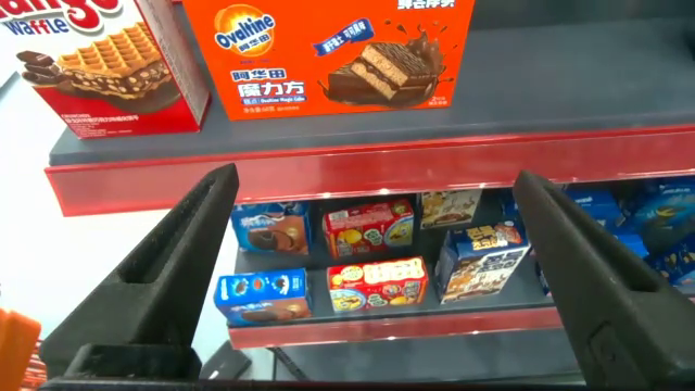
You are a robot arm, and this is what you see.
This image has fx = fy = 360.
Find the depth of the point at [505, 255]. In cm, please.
49.8 cm

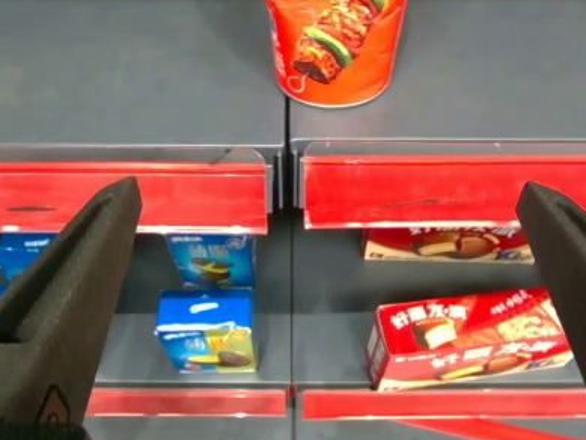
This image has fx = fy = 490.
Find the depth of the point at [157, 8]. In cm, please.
32.1 cm

